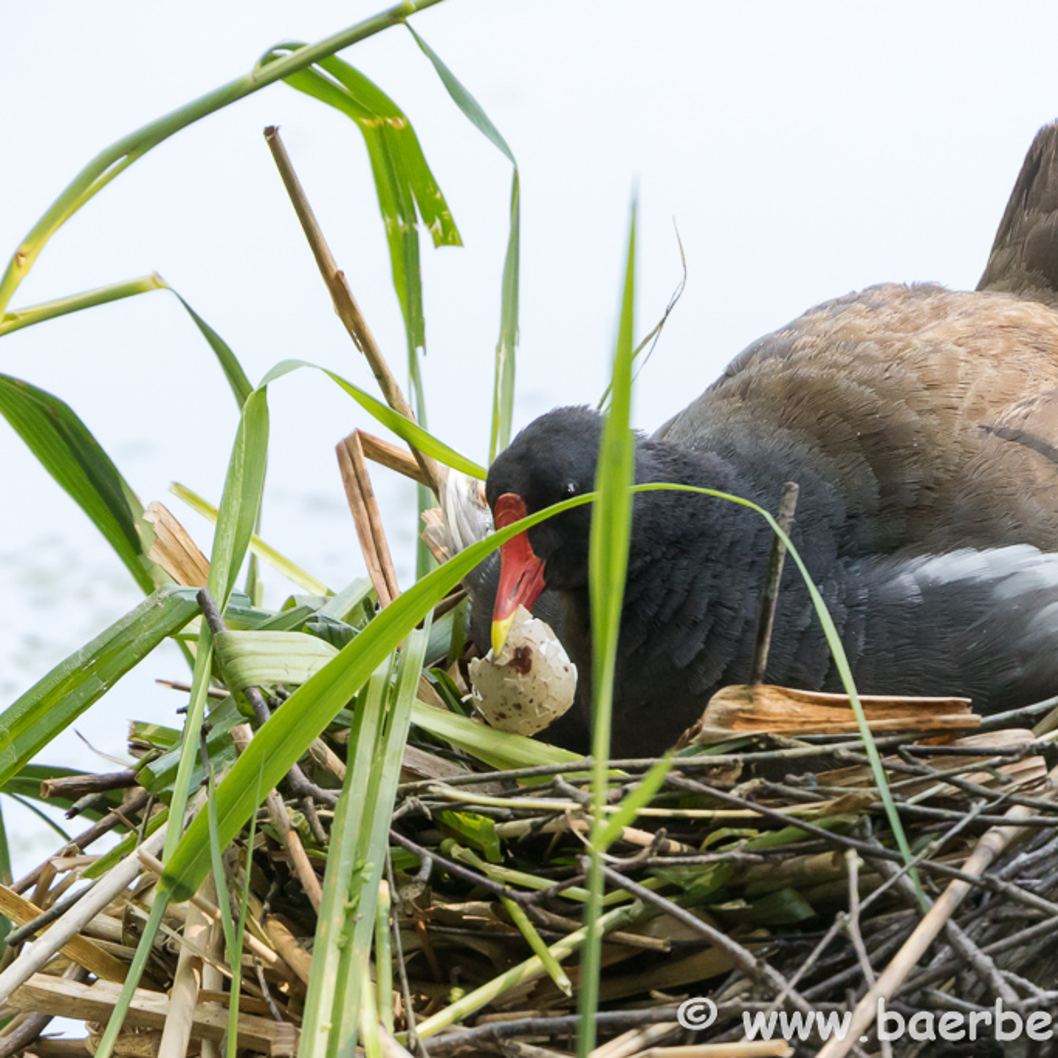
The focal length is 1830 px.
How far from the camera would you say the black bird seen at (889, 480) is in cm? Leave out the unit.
68.1

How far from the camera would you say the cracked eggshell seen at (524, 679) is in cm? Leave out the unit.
59.2

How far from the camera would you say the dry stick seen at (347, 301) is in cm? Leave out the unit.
67.1

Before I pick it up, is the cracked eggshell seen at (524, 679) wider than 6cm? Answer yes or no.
no

